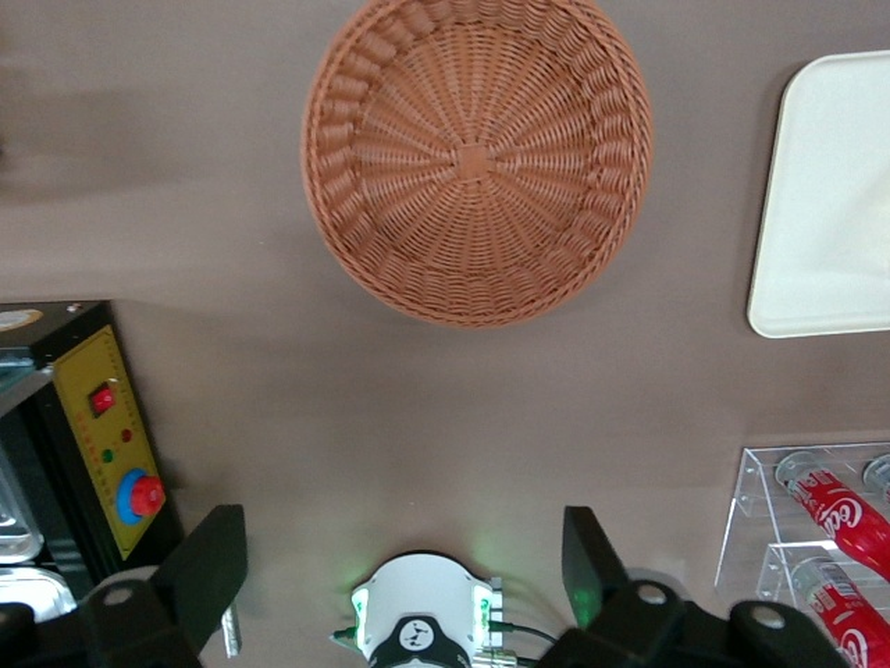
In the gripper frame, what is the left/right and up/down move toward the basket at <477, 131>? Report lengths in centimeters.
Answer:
4 centimeters to the right, 18 centimeters up
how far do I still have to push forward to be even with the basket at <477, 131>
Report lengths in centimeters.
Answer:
About 35 centimeters
